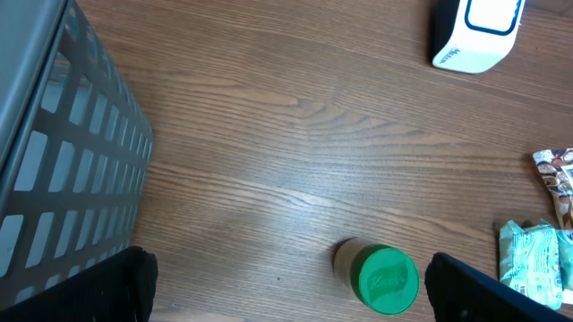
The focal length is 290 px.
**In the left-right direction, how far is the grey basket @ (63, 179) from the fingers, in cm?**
11.5 cm left

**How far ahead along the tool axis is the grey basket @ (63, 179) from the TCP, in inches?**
2.3 in

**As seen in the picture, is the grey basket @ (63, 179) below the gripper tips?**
no

